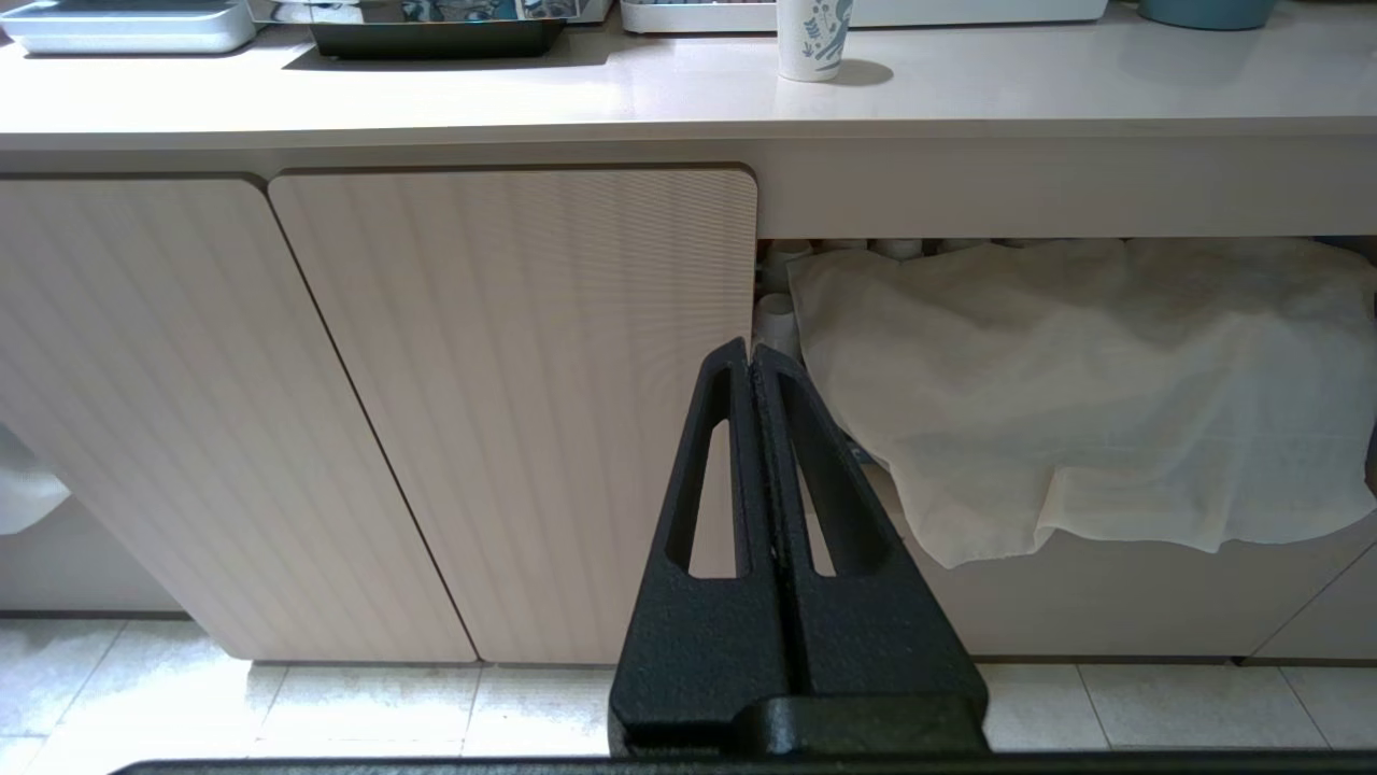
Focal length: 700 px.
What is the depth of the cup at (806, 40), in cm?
57.5
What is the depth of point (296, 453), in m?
0.79
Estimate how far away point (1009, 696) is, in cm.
109.0
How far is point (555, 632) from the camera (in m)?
1.04
